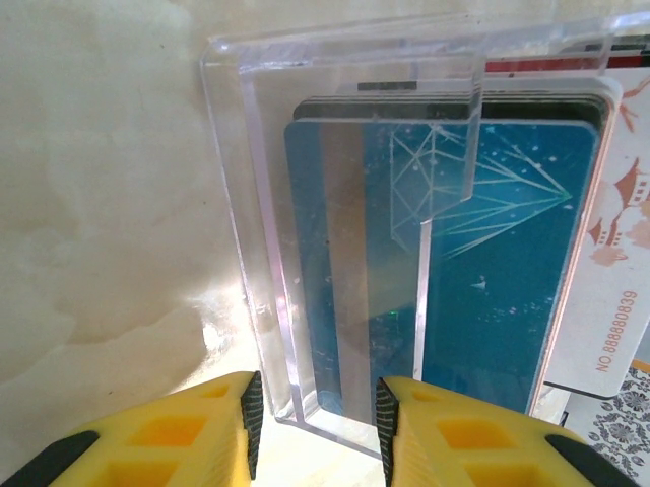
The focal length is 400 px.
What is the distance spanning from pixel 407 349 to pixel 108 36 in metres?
0.082

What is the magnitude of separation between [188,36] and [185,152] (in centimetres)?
2.1

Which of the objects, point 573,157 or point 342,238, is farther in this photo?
point 342,238

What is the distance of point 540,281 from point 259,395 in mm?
63

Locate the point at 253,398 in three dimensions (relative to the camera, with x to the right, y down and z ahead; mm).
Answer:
(-14, 32, 84)

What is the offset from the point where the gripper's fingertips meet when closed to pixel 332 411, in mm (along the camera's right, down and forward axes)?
(3, 12, 18)

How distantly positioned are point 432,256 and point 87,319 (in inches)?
2.64

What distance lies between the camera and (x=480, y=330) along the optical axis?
8.1 cm

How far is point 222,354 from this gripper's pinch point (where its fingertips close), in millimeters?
27

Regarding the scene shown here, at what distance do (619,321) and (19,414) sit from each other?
13.1 cm

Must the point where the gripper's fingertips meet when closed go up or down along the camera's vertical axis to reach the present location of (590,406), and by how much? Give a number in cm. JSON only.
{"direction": "down", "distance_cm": 21.1}

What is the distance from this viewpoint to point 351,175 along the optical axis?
79 millimetres

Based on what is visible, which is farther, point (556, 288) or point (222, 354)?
point (222, 354)

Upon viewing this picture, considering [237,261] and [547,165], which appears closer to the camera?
[547,165]

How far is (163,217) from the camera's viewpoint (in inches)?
3.08

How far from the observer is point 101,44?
0.205 ft

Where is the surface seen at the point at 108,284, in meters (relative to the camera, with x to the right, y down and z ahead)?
(-0.040, 0.007, 0.075)

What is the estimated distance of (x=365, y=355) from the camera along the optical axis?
97 millimetres

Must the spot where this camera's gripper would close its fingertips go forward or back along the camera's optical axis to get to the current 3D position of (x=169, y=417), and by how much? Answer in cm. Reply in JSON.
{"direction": "back", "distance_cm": 2.3}

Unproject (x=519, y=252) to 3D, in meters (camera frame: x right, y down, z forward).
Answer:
(0.037, 0.001, 0.073)

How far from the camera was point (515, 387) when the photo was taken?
0.273ft

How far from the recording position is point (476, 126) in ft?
0.223

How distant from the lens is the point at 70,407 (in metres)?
0.078

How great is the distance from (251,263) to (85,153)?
43 mm

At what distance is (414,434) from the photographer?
0.210 feet
